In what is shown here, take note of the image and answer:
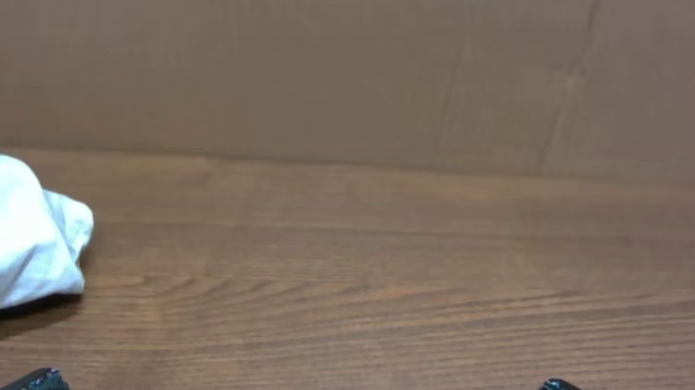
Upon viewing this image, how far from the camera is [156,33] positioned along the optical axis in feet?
1.75

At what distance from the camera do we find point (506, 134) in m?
0.64

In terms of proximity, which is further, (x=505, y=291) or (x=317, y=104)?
(x=317, y=104)

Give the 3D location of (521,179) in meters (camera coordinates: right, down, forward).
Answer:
(0.223, -0.019, 0.655)

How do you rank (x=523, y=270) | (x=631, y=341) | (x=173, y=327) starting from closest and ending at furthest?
1. (x=173, y=327)
2. (x=631, y=341)
3. (x=523, y=270)

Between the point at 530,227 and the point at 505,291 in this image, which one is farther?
the point at 530,227

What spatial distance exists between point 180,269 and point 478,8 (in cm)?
42.5

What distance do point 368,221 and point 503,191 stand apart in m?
0.20

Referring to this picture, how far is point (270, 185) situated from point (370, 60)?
0.18 metres

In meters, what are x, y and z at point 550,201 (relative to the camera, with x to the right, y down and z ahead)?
(0.239, 0.009, 0.602)

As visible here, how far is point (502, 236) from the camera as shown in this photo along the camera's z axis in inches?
20.13

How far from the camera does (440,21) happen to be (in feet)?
1.86

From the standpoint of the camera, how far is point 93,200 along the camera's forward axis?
18.59 inches

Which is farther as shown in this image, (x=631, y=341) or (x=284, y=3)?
(x=284, y=3)

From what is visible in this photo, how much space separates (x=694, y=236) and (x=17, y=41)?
2.555 feet

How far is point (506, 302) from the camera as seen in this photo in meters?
0.41

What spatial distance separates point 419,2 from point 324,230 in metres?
0.28

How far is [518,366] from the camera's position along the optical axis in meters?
0.35

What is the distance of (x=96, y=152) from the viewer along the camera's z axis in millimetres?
572

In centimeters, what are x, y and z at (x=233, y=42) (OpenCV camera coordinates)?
(-12.9, -17.0, 54.8)

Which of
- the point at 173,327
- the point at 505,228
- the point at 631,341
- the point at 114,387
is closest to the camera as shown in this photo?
the point at 114,387

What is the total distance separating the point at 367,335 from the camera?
0.35 m

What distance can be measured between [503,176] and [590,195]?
0.10 metres
